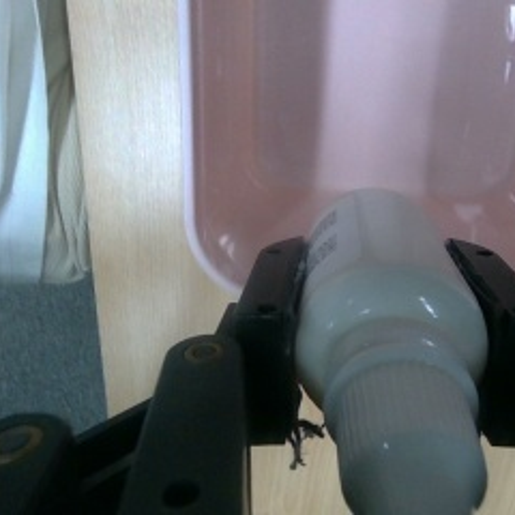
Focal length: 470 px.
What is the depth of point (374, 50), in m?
0.230
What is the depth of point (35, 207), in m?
0.279
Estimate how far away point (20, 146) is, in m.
0.259
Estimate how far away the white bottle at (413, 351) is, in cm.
7.7
